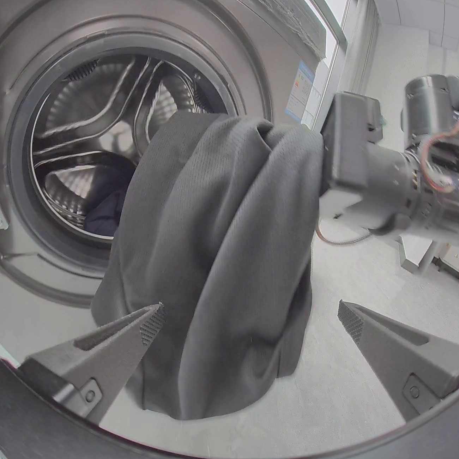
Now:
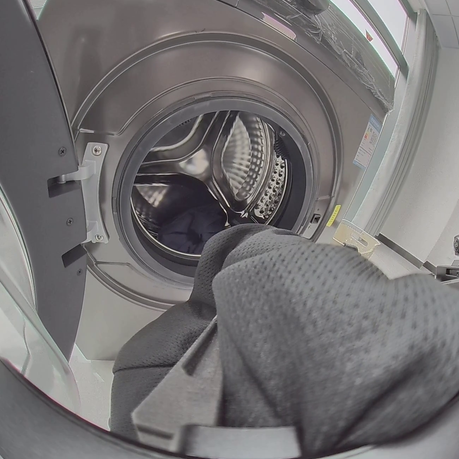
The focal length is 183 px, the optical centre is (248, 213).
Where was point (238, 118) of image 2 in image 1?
[162, 86]
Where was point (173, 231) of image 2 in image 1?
[98, 216]
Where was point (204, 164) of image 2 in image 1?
[129, 139]
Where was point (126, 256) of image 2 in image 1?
[32, 244]
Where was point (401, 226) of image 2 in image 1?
hidden
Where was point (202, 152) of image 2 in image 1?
[124, 125]
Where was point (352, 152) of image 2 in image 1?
[283, 100]
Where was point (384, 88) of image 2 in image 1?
[314, 34]
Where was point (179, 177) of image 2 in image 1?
[102, 157]
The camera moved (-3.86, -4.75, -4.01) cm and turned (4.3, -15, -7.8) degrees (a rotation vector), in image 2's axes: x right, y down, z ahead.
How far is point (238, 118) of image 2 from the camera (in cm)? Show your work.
Match in image 1: (162, 86)
Lens distortion: too large to triangulate
Depth by eye: about 49.9 cm
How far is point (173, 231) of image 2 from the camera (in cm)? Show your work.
Match in image 1: (98, 216)
Lens distortion: too large to triangulate
Depth by eye: about 43.3 cm
